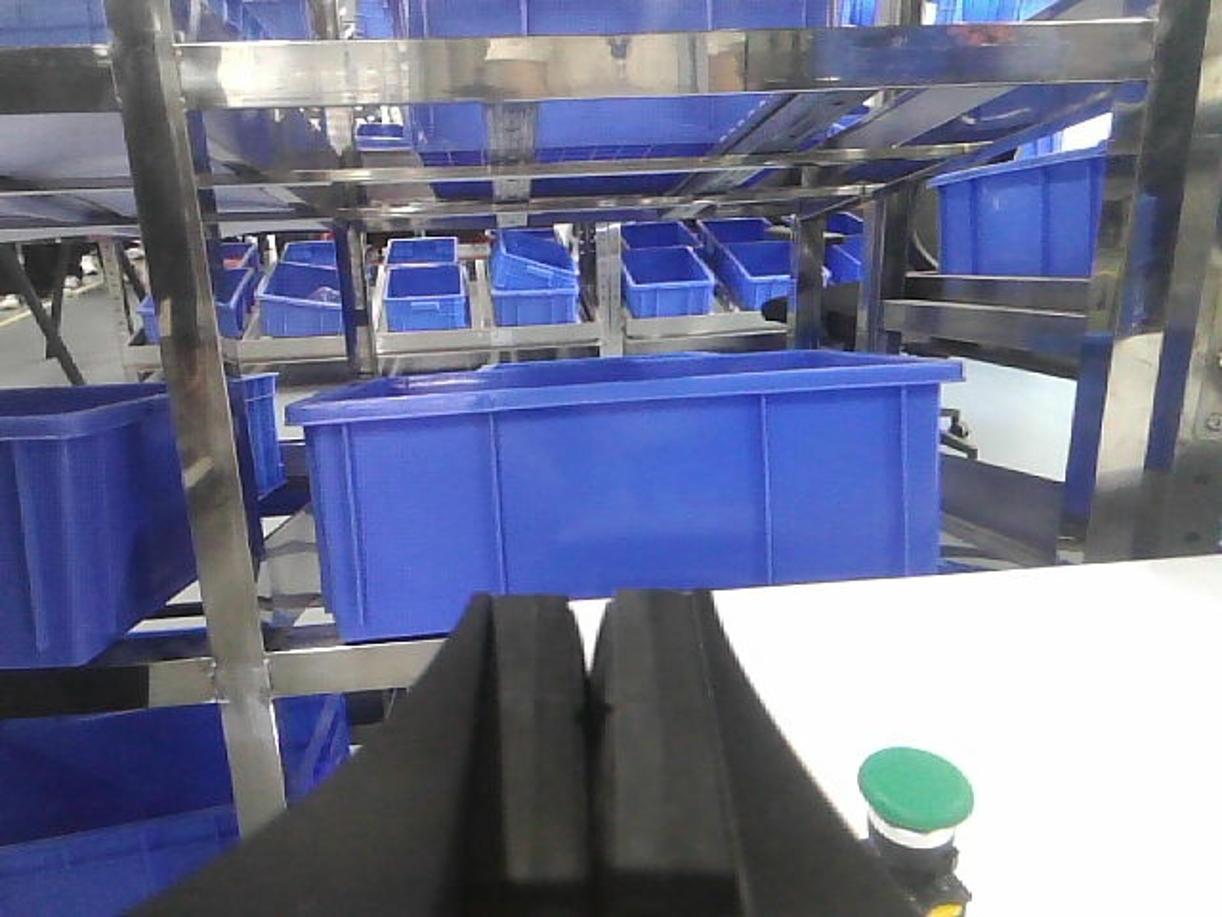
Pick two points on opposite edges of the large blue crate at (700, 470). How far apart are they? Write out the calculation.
Real span ~ 43.8 cm
Opposite edges: (315, 518), (937, 441)
Span in pixels = sqrt((937 - 315)**2 + (518 - 441)**2) = 627 px
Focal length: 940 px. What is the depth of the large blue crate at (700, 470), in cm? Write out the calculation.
Depth = focal length * real span / span in pixels = 940 * 43.8 / 627 = 65.7 cm
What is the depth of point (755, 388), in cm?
64.7
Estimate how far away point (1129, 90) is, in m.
0.644
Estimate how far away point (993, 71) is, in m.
0.613
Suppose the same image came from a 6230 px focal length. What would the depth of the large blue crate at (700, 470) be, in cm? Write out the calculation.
Depth = focal length * real span / span in pixels = 6230 * 43.8 / 627 = 435.2 cm
